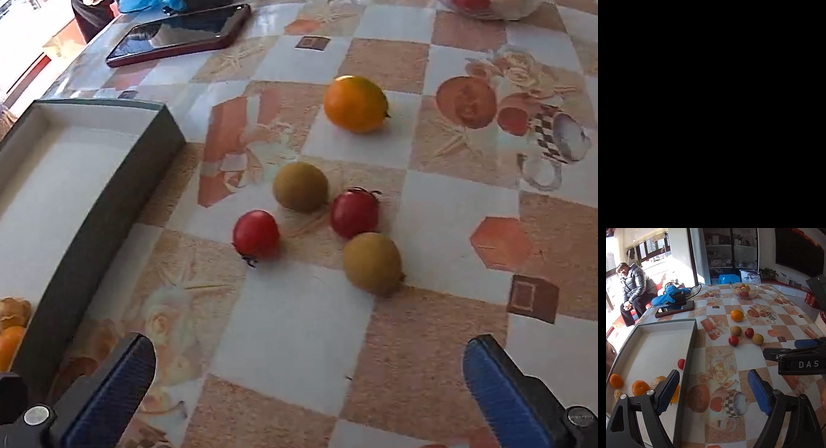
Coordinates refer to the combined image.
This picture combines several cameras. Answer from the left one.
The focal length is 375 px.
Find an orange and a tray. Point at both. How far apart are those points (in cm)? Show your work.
Orange: at (356, 104), depth ~ 19.7 cm
Tray: at (103, 202), depth ~ 18.9 cm
Gap in the image plane ~ 15.2 cm
Depth gap = 19.7 - 18.9 = 0.8 cm
Distance = sqrt(gap in the image plane**2 + depth gap**2) = sqrt(15.2**2 + 0.8**2) = 15.2 cm
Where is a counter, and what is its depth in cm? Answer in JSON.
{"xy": [577, 239], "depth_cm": 15.6}
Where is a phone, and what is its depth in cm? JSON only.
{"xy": [182, 35], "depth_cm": 32.7}
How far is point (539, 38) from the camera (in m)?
0.24
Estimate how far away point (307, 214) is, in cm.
19.5
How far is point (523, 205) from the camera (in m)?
0.17
